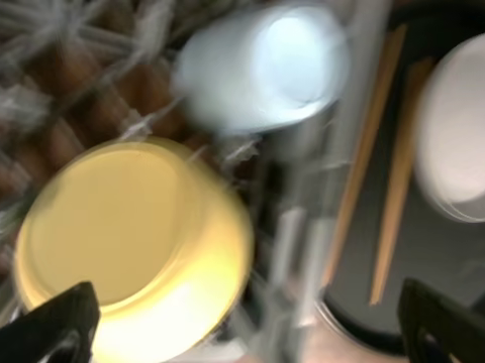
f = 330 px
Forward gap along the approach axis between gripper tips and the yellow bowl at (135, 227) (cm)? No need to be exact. 5
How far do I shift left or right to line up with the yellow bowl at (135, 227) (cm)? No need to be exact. left 5
